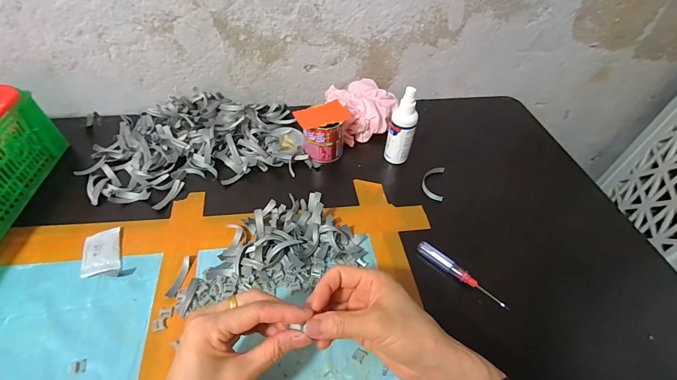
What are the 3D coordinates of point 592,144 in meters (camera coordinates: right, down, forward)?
(0.706, -0.127, 0.898)

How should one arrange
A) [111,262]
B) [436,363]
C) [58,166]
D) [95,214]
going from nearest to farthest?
[436,363], [111,262], [95,214], [58,166]

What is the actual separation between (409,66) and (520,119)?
242mm

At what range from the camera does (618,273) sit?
0.50m

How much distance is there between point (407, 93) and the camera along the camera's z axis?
458 mm

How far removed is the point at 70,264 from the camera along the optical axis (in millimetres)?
393

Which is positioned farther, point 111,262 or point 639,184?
point 639,184

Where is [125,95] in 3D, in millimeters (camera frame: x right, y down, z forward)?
(-378, -167, 575)

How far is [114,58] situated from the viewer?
1.739ft

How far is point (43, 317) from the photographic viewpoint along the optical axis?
346mm

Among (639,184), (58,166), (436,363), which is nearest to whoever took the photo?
(436,363)

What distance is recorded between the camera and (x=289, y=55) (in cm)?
56.8

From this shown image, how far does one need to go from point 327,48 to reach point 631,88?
73.2 cm

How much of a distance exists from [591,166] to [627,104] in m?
0.20

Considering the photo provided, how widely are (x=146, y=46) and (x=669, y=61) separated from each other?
3.505 ft

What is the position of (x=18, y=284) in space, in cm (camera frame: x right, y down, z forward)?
(-36.8, 10.9, 37.2)

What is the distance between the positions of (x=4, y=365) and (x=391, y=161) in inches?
20.44

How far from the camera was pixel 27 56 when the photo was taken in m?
0.50

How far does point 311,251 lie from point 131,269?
217mm

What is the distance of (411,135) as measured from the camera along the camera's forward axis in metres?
0.50

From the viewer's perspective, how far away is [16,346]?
32.8cm

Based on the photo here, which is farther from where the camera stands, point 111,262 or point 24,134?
point 24,134

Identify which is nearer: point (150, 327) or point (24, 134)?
point (150, 327)
